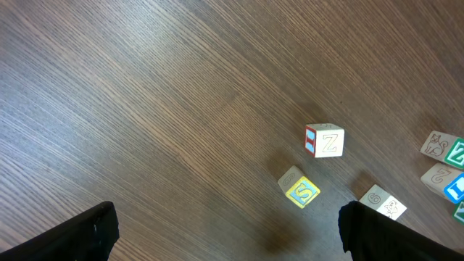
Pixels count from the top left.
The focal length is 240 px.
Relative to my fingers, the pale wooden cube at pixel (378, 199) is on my right.
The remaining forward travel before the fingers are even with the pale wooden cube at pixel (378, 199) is 142 mm.
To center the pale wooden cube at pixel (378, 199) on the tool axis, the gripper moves 172 mm right and 122 mm down.
